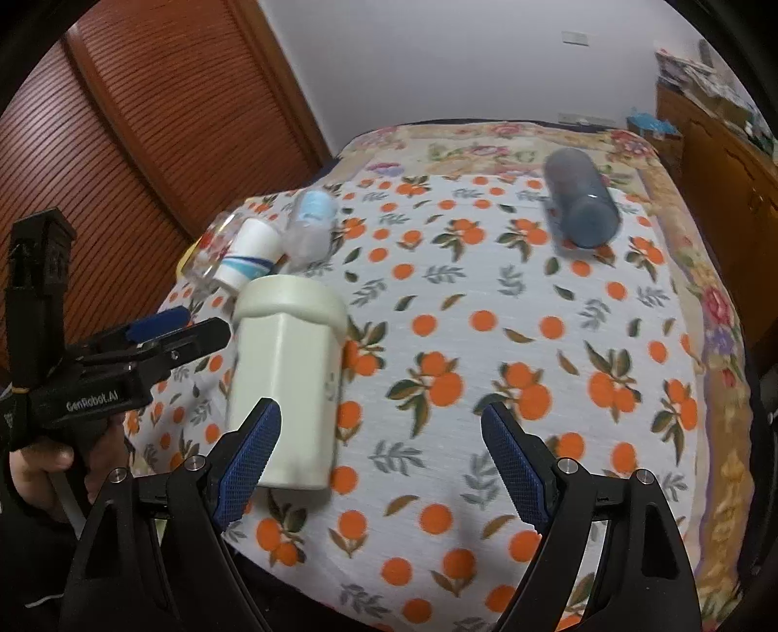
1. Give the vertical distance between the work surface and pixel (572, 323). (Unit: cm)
0.0
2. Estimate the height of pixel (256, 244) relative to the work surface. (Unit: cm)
4.8
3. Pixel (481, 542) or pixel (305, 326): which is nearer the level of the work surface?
pixel (481, 542)
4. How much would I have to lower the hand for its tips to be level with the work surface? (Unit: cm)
8.0
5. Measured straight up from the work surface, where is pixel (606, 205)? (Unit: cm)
5.4
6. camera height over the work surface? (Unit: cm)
20.1
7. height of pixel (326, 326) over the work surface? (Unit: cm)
5.5
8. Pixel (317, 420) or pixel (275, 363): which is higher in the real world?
pixel (275, 363)
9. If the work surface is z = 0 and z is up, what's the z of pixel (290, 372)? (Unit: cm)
6.4
